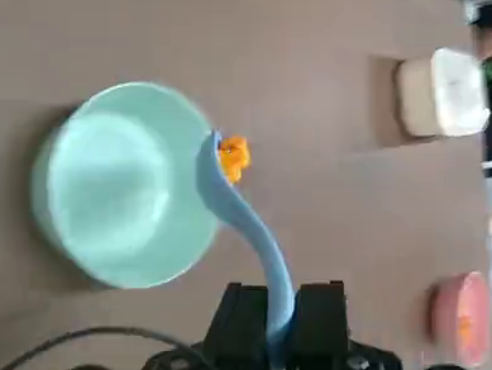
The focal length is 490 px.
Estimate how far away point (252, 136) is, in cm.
43.2
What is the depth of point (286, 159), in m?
0.47
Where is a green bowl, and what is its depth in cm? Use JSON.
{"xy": [124, 183], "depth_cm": 32.3}
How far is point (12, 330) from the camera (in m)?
0.26
